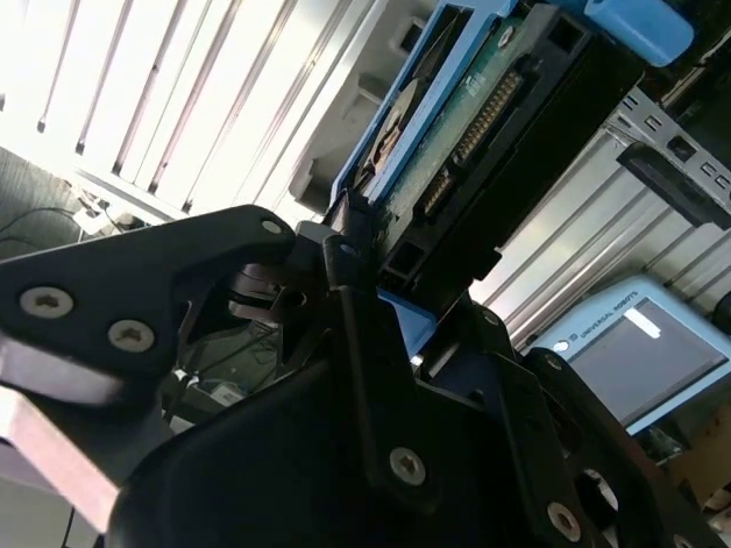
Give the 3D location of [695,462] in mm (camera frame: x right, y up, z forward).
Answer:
(1296, -741, 1802)

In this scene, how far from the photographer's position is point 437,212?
11.6cm

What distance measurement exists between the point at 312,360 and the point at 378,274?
0.114 ft

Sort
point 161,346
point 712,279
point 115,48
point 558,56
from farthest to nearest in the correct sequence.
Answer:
point 712,279 > point 115,48 > point 558,56 > point 161,346

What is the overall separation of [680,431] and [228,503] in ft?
7.397

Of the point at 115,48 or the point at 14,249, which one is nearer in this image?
the point at 115,48

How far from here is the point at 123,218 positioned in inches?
55.62

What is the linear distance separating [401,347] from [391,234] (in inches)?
1.72

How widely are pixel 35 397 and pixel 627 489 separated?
0.349 feet

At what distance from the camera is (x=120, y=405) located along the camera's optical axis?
0.065m

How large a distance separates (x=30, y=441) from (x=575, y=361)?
600 mm

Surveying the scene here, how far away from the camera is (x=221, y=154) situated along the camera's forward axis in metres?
0.478

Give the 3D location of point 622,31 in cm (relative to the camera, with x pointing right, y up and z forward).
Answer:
(5.1, 4.8, 9.1)

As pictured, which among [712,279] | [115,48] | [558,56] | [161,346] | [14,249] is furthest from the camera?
[14,249]

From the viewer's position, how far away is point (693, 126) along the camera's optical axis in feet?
1.386

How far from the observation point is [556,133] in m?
0.103

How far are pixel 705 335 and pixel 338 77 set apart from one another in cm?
51.8

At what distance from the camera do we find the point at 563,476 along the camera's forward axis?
7.9 centimetres

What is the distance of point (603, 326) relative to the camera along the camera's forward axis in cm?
54.1

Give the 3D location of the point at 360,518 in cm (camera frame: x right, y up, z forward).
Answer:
(-0.1, -3.3, 6.1)

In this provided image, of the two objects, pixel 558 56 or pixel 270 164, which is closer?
pixel 558 56

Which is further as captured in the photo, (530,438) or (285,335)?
(285,335)

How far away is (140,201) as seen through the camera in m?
0.508
